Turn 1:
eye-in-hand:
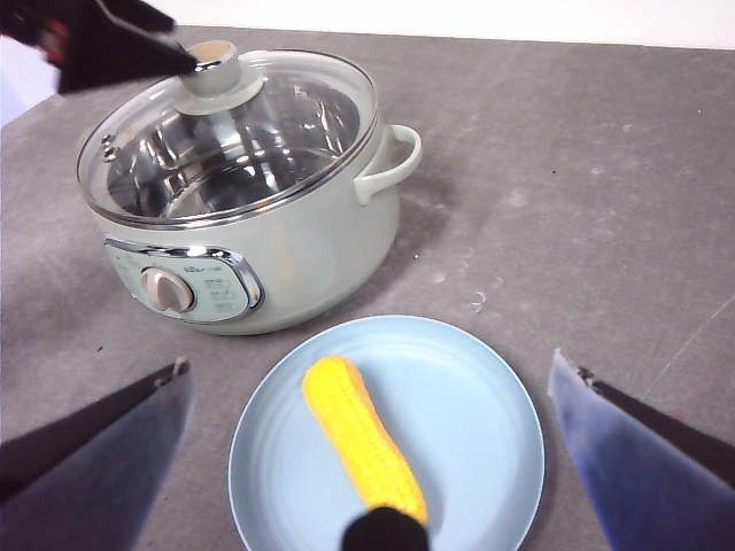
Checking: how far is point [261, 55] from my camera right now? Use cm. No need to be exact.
about 46 centimetres
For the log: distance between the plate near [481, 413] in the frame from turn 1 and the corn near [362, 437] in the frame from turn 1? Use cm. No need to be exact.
about 9 centimetres
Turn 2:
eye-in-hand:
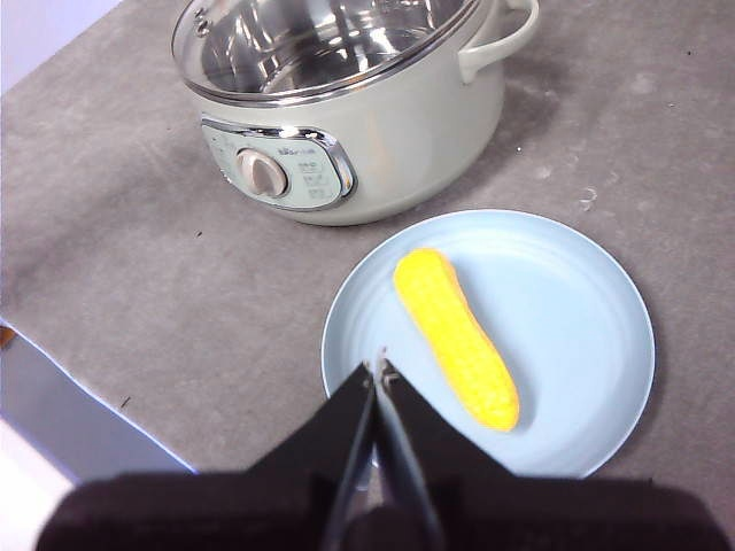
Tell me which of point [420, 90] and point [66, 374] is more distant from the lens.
point [66, 374]
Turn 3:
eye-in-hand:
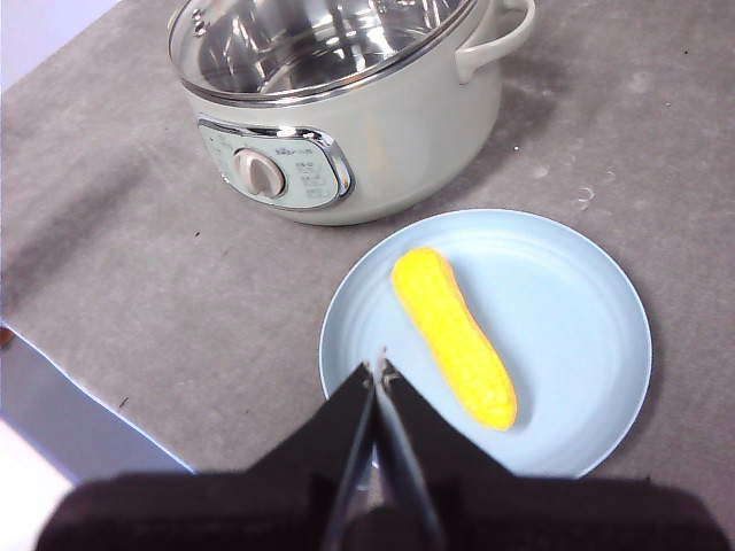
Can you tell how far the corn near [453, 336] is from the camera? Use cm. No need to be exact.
about 32 centimetres
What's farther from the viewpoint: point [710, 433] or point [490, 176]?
point [490, 176]
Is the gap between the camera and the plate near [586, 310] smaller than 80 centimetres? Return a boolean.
true
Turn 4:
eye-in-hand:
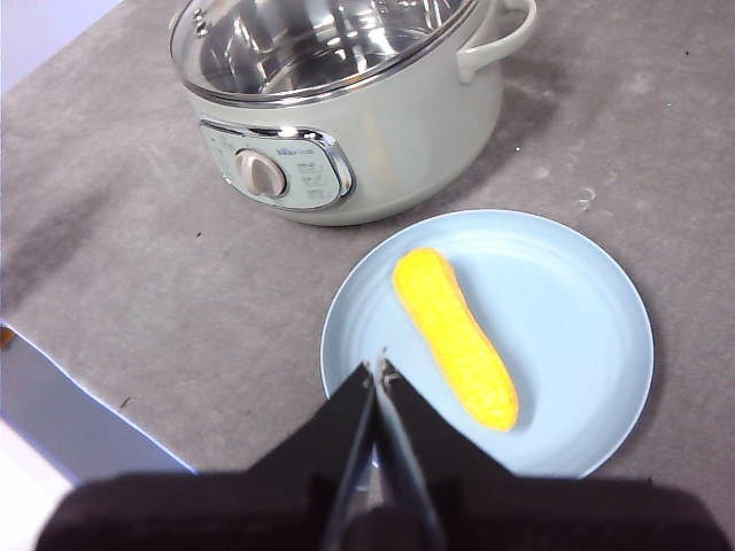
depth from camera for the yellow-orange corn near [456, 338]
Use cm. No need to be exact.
about 32 centimetres
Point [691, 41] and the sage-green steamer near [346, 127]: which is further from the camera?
point [691, 41]
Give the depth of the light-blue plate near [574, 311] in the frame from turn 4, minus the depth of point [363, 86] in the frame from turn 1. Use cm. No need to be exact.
-8 centimetres
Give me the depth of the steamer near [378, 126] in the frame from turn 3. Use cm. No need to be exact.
about 33 centimetres
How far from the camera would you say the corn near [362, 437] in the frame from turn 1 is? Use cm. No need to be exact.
about 33 centimetres
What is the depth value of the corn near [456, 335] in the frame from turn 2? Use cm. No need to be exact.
about 32 centimetres
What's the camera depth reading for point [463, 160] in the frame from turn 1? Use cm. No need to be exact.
about 56 centimetres
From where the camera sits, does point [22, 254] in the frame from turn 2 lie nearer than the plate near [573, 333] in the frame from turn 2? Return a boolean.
false
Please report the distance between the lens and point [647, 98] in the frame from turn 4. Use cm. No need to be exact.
about 43 centimetres
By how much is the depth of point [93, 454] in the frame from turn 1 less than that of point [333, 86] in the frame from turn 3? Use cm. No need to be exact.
23 centimetres
